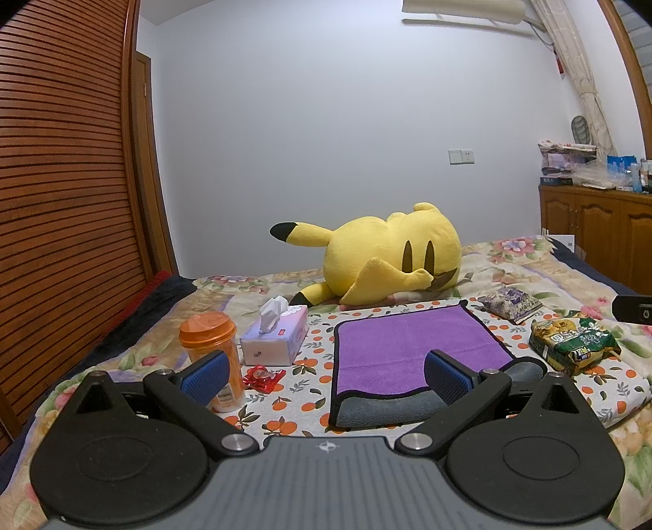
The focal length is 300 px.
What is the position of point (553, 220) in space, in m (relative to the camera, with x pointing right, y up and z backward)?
(1.469, 0.406, -1.548)

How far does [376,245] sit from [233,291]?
1.677 feet

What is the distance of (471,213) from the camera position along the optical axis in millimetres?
1750

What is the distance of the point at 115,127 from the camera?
71.4 cm

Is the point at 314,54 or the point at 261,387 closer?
the point at 261,387

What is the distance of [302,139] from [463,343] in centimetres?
158.9

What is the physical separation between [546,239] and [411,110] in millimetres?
1128

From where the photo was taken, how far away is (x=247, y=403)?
417mm

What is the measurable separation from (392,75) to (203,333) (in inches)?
73.54

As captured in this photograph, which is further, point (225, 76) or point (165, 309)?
point (225, 76)

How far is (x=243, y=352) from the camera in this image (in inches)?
20.46

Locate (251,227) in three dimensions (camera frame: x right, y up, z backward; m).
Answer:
(-0.491, 0.348, -1.864)

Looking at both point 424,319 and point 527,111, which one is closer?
point 424,319

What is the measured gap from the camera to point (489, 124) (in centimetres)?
156.4

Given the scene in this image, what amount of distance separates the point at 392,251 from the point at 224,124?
1.537 m

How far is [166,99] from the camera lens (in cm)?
161.6

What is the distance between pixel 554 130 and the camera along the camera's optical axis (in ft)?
4.913

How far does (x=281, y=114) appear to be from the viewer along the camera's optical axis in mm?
1643

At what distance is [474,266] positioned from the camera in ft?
3.104

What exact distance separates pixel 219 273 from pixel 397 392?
1788 millimetres

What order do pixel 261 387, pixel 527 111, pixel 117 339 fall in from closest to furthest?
pixel 261 387 < pixel 117 339 < pixel 527 111

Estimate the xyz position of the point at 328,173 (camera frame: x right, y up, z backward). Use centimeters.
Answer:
(0.0, 65.2, -174.3)

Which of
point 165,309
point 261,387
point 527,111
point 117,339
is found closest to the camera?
point 261,387
